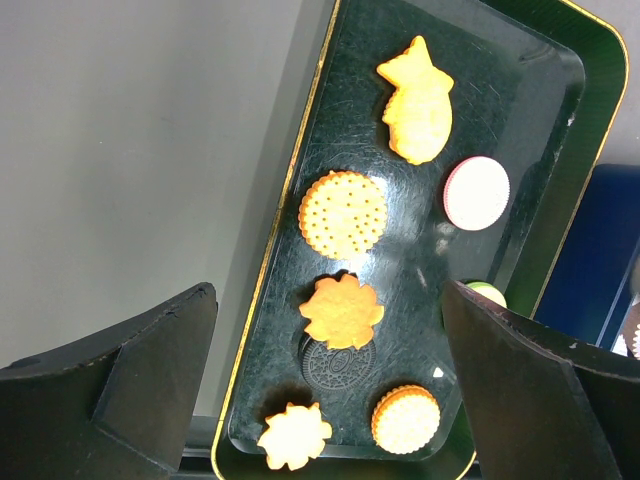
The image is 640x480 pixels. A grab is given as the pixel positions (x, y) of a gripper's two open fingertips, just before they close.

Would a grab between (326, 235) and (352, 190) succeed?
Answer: No

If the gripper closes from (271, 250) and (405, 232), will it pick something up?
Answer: No

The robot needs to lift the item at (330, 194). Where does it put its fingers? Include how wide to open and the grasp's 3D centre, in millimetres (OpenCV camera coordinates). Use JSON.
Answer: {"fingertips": [[308, 267], [371, 157]], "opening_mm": 71, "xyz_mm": [8, -15, 219]}

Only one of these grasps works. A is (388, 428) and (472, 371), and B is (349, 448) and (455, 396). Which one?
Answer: B

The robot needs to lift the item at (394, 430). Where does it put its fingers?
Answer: [[360, 446], [444, 385]]

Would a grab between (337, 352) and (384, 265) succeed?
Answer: Yes

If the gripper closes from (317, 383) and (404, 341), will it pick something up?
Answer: No

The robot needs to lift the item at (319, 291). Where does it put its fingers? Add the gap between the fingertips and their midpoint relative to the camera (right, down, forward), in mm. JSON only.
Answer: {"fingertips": [[270, 326], [399, 294]], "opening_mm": 78, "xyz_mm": [7, 40, 227]}

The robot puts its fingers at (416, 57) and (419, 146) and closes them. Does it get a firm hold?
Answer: No

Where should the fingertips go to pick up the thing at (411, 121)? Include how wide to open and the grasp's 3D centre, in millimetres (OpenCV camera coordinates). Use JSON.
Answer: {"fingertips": [[372, 167], [447, 47]], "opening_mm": 76, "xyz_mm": [46, -73, 213]}

